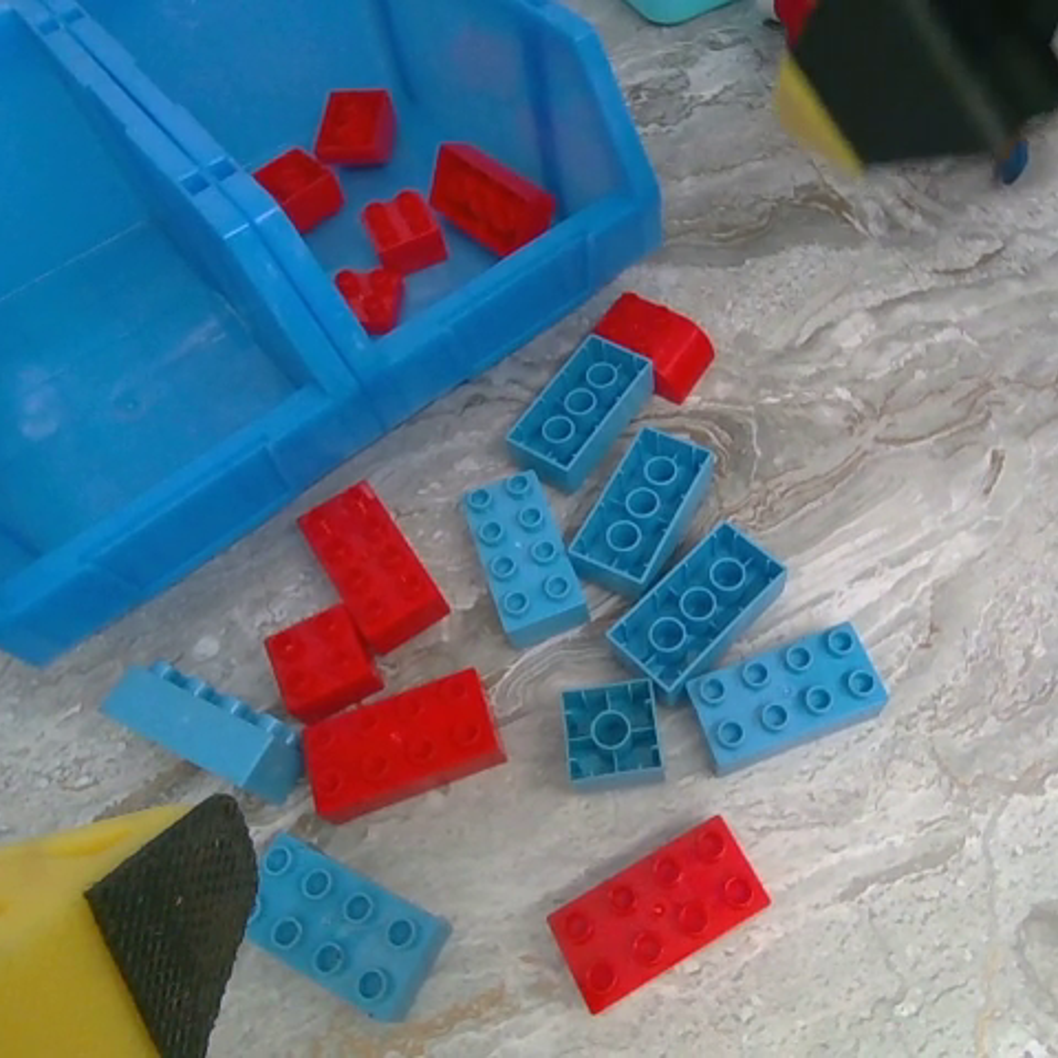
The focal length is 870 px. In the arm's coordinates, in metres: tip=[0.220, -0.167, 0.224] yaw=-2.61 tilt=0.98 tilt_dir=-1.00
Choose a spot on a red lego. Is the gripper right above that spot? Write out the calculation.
Red lego: at (657, 911)
Where the gripper would land: (705, 978)
Offset right in the image ≈ -0.013 m
Offset up in the image ≈ 0.017 m
Image right, in the arm's axes = (cos(yaw), sin(yaw)) = (cos(-2.61), sin(-2.61)) = (-0.862, -0.507)
Image up, in the arm's axes = (-sin(yaw), cos(yaw)) = (0.507, -0.862)
Move = offset right * image right + offset up * image up = -0.013 * (-0.862, -0.507) + 0.017 * (0.507, -0.862) = (0.020, -0.008) m
Target = tip + move = (0.220, -0.167) + (0.020, -0.008) = (0.240, -0.175) m
Distance to move = sqrt(0.020^2 + (-0.008)^2) = 0.022 m
Lined up (within 0.02 m)? 0.022 >= 0.02, so no
